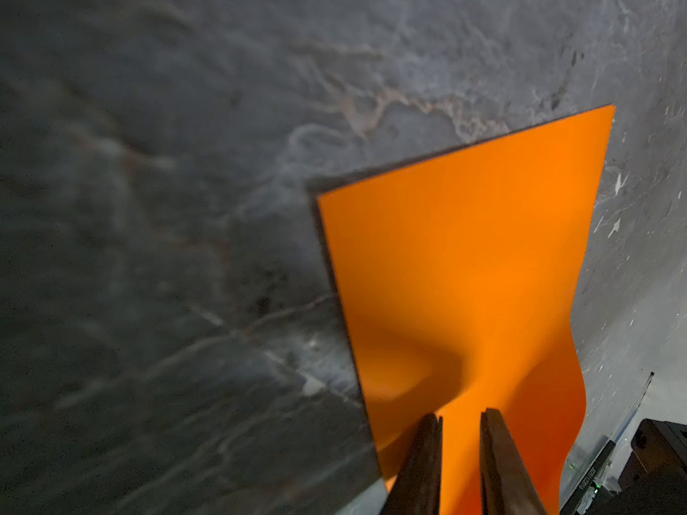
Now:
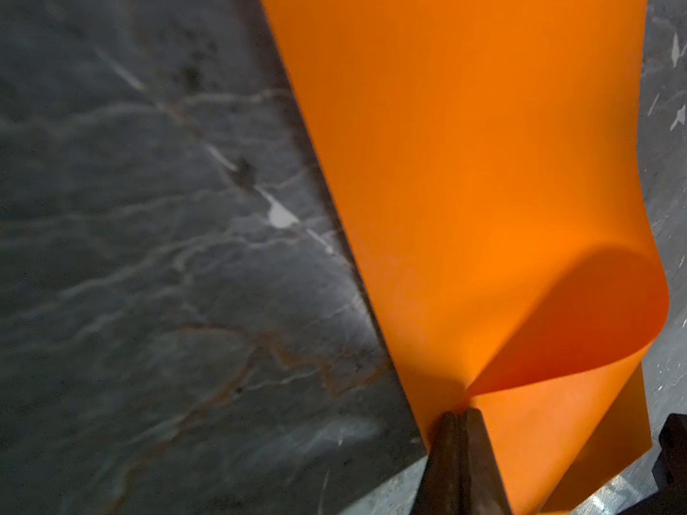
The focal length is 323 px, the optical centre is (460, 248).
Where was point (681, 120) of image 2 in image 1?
[616, 229]
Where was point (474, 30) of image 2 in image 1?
[481, 212]
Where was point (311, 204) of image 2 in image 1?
[337, 370]
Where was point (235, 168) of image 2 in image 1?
[283, 361]
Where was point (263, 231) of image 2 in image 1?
[296, 401]
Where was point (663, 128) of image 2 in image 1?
[603, 238]
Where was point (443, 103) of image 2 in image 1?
[450, 269]
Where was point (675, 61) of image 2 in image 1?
[617, 191]
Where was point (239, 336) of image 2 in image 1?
[260, 490]
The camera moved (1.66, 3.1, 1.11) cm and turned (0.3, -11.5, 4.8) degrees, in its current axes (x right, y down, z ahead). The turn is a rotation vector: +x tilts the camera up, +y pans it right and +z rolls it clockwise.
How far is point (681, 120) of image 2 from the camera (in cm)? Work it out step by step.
In image 1: (616, 229)
Lens distortion: small, but non-square pixels can throw off triangulation
Depth ≈ 12.4 cm
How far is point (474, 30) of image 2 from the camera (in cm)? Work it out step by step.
In image 1: (481, 212)
Lens distortion: small, but non-square pixels can throw off triangulation
Depth ≈ 6.3 cm
